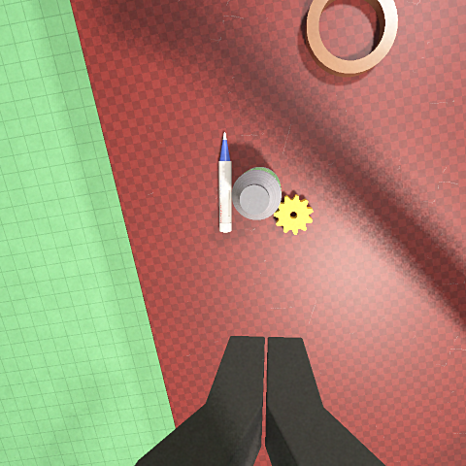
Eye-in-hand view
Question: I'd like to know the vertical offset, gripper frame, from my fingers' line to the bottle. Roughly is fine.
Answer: Up: 1 centimeter

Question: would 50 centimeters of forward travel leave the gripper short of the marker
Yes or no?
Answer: No

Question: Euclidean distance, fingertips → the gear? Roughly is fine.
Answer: 40 centimeters

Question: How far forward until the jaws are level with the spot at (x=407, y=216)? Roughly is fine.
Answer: 41 centimeters

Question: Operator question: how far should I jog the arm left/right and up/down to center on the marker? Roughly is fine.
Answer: Left: 6 centimeters, up: 0 centimeters

